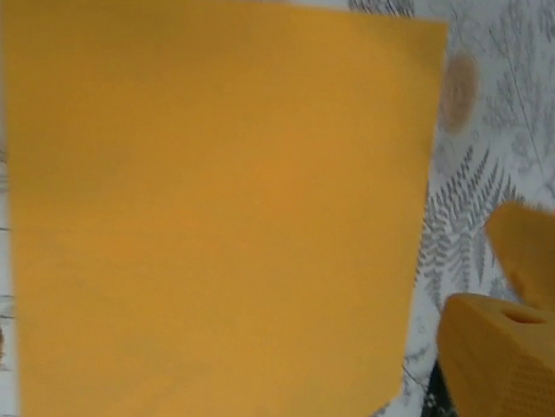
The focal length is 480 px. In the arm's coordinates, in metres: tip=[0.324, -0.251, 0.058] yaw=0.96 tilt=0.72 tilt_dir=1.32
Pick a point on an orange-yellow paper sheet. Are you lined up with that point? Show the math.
Orange-yellow paper sheet: at (219, 158)
Spot straight below the gripper: (105, 243)
Error right in the image ≈ 0.040 m
Error up in the image ≈ 0.017 m
Image right, in the arm's axes = (cos(yaw), sin(yaw)) = (cos(0.96), sin(0.96)) = (0.574, 0.819)
Image up, in the arm's axes = (-sin(yaw), cos(yaw)) = (-0.819, 0.574)
Move = error right × image right + error up × image up = 0.040 × (0.574, 0.819) + 0.017 × (-0.819, 0.574) = (0.009, 0.043) m
Target = tip + move = (0.324, -0.251) + (0.009, 0.043) = (0.333, -0.208) m
Length of the move = √(0.009² + 0.043²) = 0.044 m
Lined up (within 0.02 m)? 0.044 ≥ 0.02, so no
